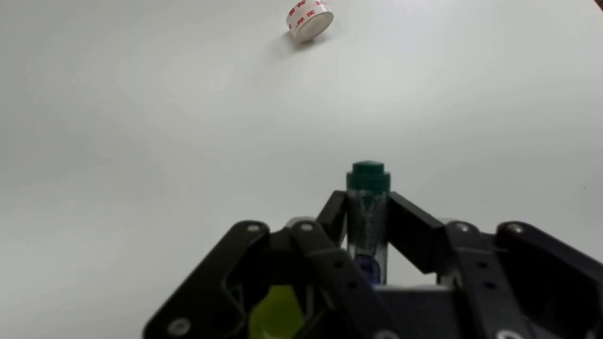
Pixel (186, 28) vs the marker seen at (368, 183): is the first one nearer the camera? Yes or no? no
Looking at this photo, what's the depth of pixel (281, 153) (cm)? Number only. 31.9
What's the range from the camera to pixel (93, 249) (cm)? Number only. 26.1
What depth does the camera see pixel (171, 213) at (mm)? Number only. 282
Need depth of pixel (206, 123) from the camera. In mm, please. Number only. 308
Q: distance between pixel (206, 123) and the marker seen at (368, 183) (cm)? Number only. 20.1
